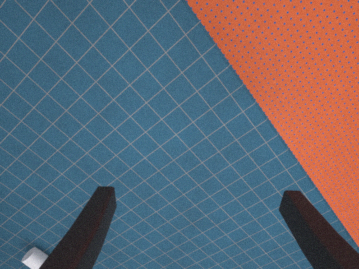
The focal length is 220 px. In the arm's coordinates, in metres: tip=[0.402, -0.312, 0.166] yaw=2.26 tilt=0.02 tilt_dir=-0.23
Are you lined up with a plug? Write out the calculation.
Plug: pixel (34, 258)
Where the gripper would land: (192, 125)
Offset right in the picture ≈ -0.138 m
Offset up in the picture ≈ -0.135 m
Picture right, in the arm's axes = (cos(yaw), sin(yaw)) = (cos(2.26), sin(2.26)) = (-0.636, 0.772)
Picture up, in the arm's axes = (-sin(yaw), cos(yaw)) = (-0.772, -0.636)
Move = offset right × picture right + offset up × picture up = -0.138 × (-0.636, 0.772) + (-0.135) × (-0.772, -0.636) = (0.192, -0.021) m
Target = tip + move = (0.402, -0.312) + (0.192, -0.021) = (0.594, -0.333) m
Length of the move = √(0.192² + (-0.021)²) = 0.193 m
Lined up (within 0.02 m)? 0.193 ≥ 0.02, so no
